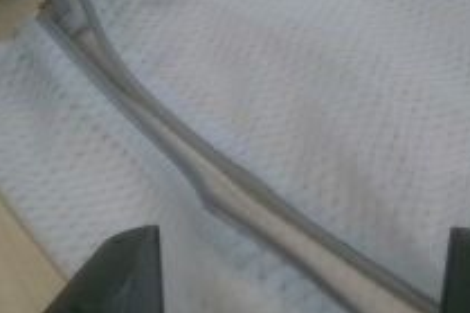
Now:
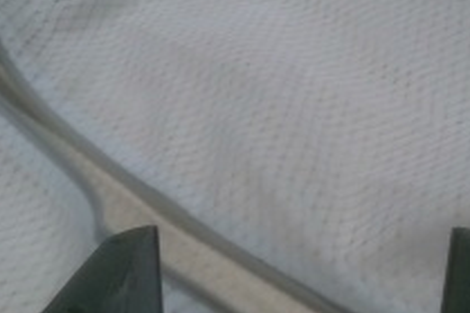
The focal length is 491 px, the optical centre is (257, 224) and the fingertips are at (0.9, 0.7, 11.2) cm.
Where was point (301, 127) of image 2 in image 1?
[390, 117]
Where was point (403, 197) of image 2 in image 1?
out of view
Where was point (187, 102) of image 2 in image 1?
[274, 84]
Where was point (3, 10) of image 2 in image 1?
out of view
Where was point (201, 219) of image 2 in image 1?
[288, 200]
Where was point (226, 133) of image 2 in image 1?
[314, 118]
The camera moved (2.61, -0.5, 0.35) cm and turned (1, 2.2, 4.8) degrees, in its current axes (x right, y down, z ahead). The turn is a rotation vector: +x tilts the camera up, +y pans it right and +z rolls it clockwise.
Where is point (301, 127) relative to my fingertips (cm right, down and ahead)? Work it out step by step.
Same point in image 1: (390, 117)
Lens distortion: small
Without the rotation = (390, 117) rotated by (-1, -2.2, -4.8) degrees = (361, 117)
Shift in x = 361 - 301 = 60 px
Pixels from centre = 361 - 257 = 104 px
Depth = (focal length * move right - pixels from centre * move ahead) / shift = (491 * 2.61 - 104 * 0.35) / 60 = (1281.51 - 36.4) / 60 = 1245.11 / 60 = 20.8 cm
Right of the camera = (x - centre x) * depth / focal length = (301 - 257) * 20.8 / 491 = 1.9 cm
Down from the camera = (y - centre y) * depth / focal length = (127 - 224) * 20.8 / 491 = -4.1 cm
From the fingertips = (right, down, depth) - fingertips = (1.9, -4.1, 20.8) - (0.9, 0.7, 11.2) = (1.0, -4.8, 9.6) cm
Would closing now pinch that exact spot? no
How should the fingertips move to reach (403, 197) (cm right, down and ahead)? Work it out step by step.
Same point in image 1: out of view, so can't triangulate
Estimated depth ~ 19.1 cm
Right of the camera = (x - centre x) * depth / focal length = (403 - 257) * 19.1 / 491 = 5.7 cm
Down from the camera = (y - centre y) * depth / focal length = (197 - 224) * 19.1 / 491 = -1.1 cm
From the fingertips = (right, down, depth) - fingertips = (5.7, -1.1, 19.1) - (0.9, 0.7, 11.2) = (4.8, -1.8, 7.9) cm
Would closing now pinch that exact spot? no
